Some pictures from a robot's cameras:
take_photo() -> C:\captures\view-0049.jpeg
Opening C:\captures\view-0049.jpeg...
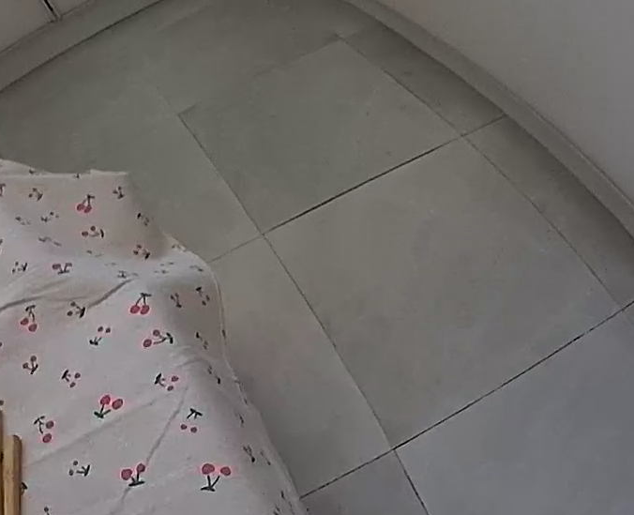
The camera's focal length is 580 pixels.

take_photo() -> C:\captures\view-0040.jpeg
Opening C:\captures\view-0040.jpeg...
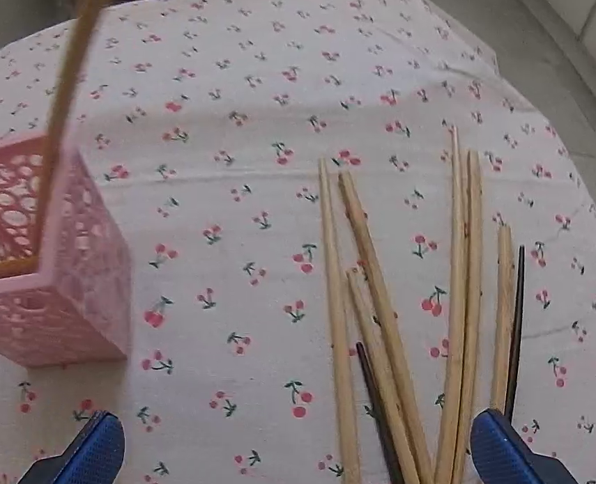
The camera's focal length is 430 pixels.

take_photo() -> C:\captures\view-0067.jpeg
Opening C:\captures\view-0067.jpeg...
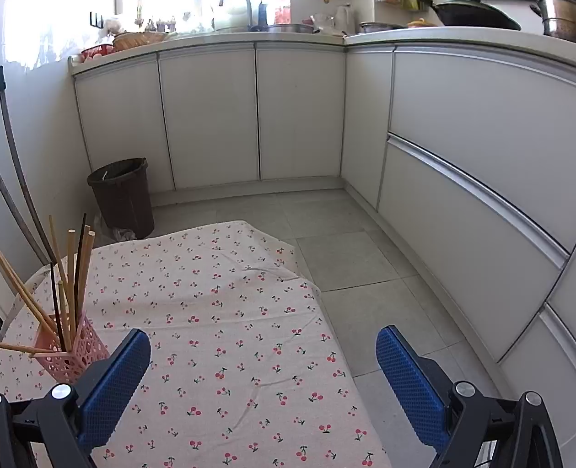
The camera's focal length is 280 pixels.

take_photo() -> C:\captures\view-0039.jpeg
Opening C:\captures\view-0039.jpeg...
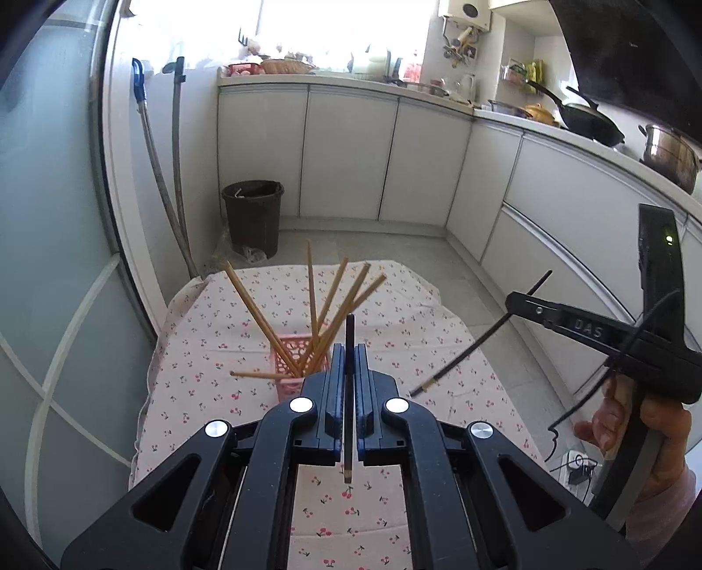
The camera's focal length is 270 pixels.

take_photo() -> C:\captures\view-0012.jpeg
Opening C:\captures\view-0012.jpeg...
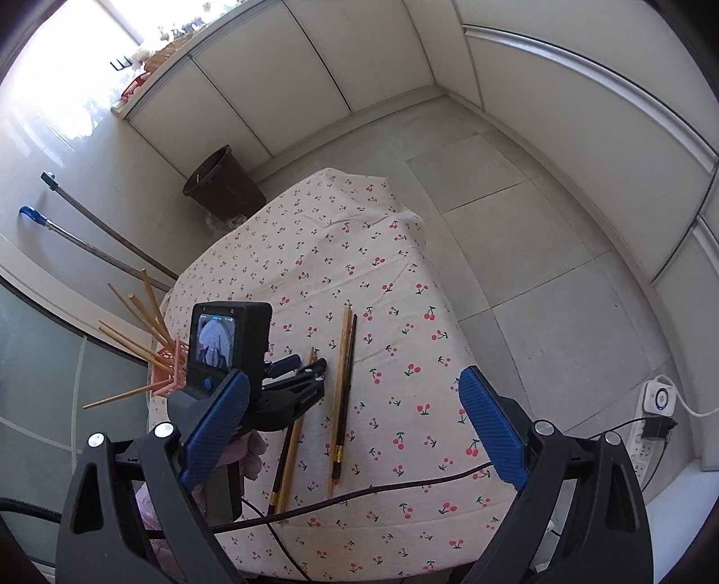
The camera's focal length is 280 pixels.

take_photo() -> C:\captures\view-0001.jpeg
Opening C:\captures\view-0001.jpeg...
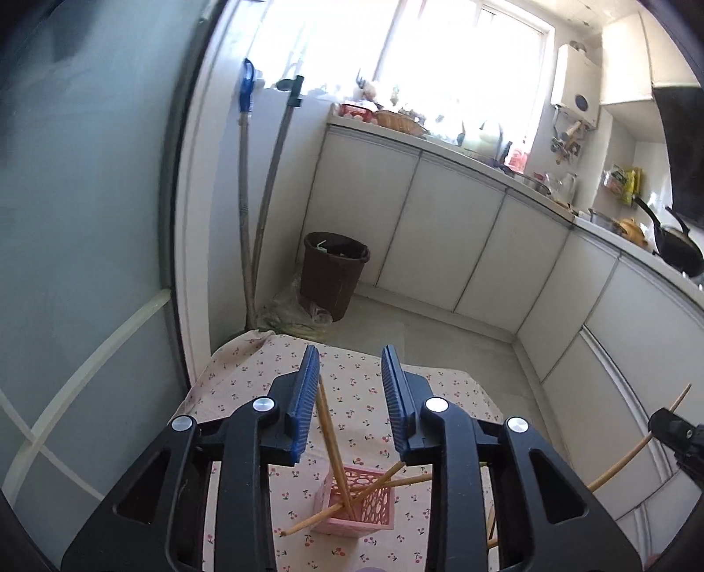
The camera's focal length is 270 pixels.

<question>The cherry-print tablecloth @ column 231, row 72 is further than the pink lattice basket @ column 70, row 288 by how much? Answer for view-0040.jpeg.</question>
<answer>The cherry-print tablecloth @ column 231, row 72 sits 16.6cm further back.</answer>
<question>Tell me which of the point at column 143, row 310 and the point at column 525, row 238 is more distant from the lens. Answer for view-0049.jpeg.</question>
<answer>The point at column 525, row 238 is farther.</answer>
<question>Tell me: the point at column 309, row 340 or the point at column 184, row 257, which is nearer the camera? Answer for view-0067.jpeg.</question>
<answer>It looks like the point at column 309, row 340 is nearer.</answer>
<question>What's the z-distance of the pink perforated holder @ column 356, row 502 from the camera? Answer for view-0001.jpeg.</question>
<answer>The depth is 23.6cm.</answer>
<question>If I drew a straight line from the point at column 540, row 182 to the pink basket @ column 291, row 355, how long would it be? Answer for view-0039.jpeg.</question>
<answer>Straight line: 96.2cm.</answer>
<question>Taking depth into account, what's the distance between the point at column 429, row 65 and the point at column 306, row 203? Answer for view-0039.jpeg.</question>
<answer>About 125.8cm, straight-line.</answer>
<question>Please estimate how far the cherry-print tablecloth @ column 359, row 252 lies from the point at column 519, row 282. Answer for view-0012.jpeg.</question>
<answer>About 37.1cm.</answer>
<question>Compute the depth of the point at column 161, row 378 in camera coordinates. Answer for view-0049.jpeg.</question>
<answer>Roughly 29.2cm from the viewpoint.</answer>
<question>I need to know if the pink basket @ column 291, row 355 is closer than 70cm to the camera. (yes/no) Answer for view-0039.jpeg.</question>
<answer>Yes</answer>
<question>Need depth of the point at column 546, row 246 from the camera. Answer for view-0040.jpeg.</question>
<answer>Depth: 24.8cm.</answer>
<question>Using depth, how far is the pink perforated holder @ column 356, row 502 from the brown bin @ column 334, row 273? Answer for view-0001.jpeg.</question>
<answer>They're about 77.8cm apart.</answer>
